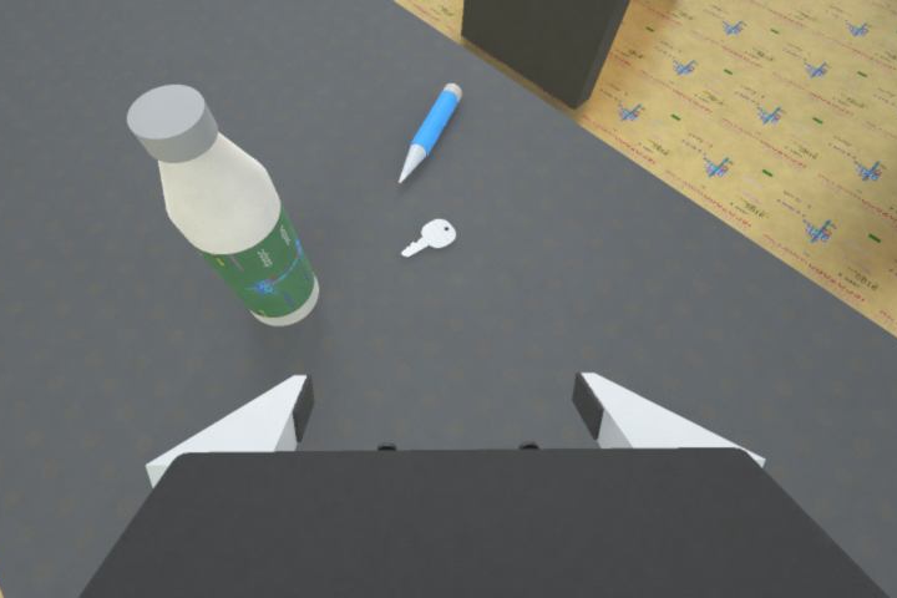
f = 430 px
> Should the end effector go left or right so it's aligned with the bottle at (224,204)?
Left, as far as I can tell.
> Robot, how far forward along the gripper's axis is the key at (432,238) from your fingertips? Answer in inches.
About 7.7 inches along the axis.
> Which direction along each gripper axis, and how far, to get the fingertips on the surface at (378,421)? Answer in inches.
You'd move 1.3 inches to the left, 3.6 inches down and 3.7 inches forward.
